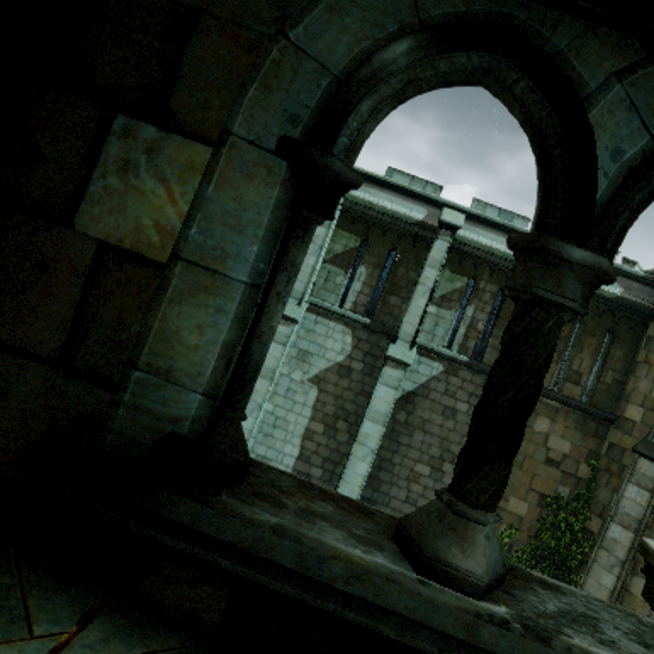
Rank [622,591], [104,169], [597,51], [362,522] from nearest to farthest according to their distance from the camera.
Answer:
1. [597,51]
2. [104,169]
3. [362,522]
4. [622,591]

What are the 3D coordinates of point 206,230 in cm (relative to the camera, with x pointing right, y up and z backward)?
(-39, 32, -180)

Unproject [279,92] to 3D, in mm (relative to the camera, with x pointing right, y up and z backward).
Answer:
(-155, 781, -1759)

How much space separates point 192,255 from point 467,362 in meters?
16.0

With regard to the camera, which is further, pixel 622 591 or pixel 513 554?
pixel 513 554

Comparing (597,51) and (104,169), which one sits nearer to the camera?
(597,51)

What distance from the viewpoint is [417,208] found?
1708 cm

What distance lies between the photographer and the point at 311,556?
1.72m

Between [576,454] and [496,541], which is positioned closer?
[496,541]

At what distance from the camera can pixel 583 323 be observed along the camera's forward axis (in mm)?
16674

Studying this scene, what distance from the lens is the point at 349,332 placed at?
17477mm

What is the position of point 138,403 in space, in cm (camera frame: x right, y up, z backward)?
(-60, -24, -185)

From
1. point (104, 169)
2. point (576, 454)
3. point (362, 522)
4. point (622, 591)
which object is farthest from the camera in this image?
point (576, 454)

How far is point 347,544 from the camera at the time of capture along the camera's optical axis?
1.78 metres

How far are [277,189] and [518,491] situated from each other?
1714 cm

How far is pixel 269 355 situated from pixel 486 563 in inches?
612

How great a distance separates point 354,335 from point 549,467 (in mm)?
7318

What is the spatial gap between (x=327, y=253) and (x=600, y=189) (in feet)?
52.7

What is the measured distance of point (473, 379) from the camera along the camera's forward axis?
17066mm

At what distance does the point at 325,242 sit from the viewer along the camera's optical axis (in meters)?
17.1

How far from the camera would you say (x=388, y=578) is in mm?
1700

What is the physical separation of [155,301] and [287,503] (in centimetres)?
81

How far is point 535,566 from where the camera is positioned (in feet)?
54.3
